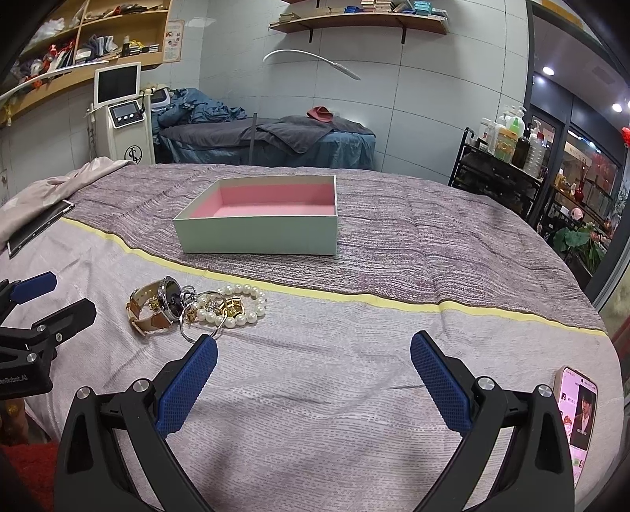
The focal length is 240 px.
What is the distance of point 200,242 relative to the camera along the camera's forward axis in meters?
0.267

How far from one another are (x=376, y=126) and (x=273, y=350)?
4.849 feet

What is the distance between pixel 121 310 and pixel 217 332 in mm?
110

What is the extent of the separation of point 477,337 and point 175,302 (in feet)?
0.883

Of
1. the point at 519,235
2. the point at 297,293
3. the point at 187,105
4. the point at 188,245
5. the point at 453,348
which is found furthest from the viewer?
the point at 187,105

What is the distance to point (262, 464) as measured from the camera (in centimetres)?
9.6

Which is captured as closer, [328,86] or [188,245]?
[188,245]

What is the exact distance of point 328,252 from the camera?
0.267 m

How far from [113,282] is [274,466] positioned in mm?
261

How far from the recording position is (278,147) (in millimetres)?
889

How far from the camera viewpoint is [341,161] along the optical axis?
96.6cm

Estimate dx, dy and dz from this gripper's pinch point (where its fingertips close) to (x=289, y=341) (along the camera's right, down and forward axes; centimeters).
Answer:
(-2.0, 2.1, 4.6)

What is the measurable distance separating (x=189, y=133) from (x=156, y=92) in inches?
40.40

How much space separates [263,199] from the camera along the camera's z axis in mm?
382

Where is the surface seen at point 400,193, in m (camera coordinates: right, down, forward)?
(0.159, -0.133, 0.415)

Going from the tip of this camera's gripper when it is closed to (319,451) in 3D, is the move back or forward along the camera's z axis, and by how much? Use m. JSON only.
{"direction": "back", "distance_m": 0.028}

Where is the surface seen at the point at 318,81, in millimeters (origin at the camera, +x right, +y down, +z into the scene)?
(24, -1258, 1303)

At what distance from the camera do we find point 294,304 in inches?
8.33

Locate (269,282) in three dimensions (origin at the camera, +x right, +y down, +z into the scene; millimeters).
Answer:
(-45, 17, 237)

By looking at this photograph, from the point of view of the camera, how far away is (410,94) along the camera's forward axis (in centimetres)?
103.5

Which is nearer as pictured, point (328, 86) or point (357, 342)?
point (357, 342)

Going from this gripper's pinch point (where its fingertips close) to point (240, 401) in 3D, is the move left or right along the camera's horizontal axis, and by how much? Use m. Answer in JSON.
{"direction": "left", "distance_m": 0.047}

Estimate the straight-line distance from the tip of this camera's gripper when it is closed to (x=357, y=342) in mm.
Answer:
61

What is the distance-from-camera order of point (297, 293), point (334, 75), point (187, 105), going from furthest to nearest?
point (187, 105) → point (334, 75) → point (297, 293)

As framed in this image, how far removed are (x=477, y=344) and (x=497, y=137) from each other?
0.861m

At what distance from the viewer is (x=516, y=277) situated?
26.4 centimetres

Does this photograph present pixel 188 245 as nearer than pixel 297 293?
No
